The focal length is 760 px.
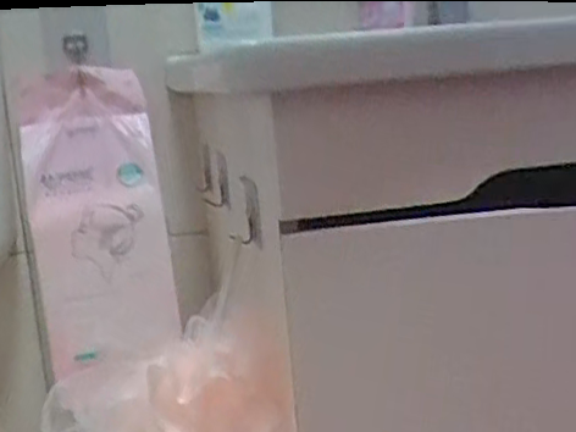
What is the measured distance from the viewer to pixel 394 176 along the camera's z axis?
2.174 feet

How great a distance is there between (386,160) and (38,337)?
546mm

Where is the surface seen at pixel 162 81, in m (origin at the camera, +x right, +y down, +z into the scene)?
(-0.156, -0.168, 0.943)

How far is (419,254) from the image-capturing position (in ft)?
2.017

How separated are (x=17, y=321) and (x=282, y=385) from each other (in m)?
0.477

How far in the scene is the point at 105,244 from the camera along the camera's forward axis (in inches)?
34.02

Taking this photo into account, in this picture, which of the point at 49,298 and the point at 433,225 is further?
the point at 49,298

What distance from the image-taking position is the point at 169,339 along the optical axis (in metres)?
0.678

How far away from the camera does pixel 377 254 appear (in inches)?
23.37

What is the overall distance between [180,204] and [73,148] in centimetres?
18.2

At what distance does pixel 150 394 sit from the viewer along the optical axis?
591mm

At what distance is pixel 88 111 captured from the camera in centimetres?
90.2

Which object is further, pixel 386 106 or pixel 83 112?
pixel 83 112

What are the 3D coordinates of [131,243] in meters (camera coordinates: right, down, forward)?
(-0.179, 0.031, 0.860)

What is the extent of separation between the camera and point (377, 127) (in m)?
0.581

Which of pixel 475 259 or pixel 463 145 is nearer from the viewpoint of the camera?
pixel 463 145

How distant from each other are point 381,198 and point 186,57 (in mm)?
323

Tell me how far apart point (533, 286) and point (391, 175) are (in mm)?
162

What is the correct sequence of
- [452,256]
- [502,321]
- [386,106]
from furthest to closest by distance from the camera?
[502,321], [452,256], [386,106]

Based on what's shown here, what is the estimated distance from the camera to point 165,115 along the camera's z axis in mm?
959

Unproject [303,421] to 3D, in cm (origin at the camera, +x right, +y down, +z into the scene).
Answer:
(1.2, 15.6, 58.0)

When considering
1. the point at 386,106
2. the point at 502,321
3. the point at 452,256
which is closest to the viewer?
the point at 386,106
